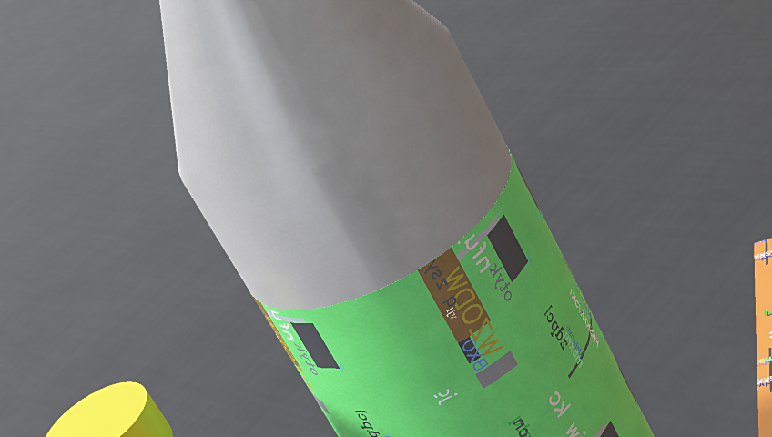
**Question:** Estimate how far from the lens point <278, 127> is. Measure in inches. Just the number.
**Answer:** 15.4

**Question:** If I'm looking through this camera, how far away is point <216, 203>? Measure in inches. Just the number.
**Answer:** 16.1

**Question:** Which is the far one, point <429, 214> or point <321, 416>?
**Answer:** point <321, 416>

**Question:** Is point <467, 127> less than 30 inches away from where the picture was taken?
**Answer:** yes

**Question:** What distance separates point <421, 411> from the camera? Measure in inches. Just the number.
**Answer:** 16.7

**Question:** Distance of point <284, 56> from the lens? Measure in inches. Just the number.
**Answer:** 15.3

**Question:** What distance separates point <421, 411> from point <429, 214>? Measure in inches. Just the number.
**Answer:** 2.1

